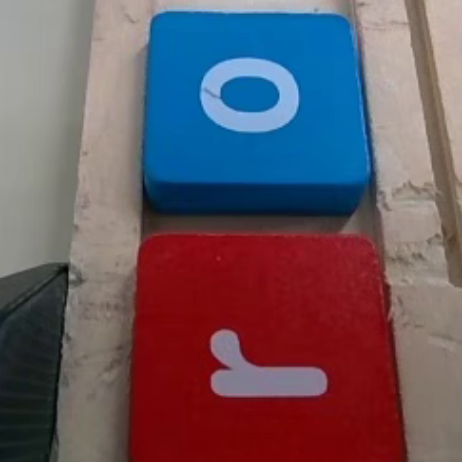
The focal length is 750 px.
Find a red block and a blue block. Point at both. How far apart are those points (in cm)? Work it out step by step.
Red block: pixel (267, 388), depth ~ 8.8 cm
Blue block: pixel (253, 94), depth ~ 10.5 cm
Difference across the image ~ 3.8 cm
Depth difference = 10.5 - 8.8 = 1.7 cm
Straight-line distance = sqrt(difference across the image**2 + depth difference**2) = sqrt(3.8**2 + 1.7**2) = 4.2 cm
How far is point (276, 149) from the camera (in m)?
0.10
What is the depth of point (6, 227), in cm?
11.6
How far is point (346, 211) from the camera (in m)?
0.10
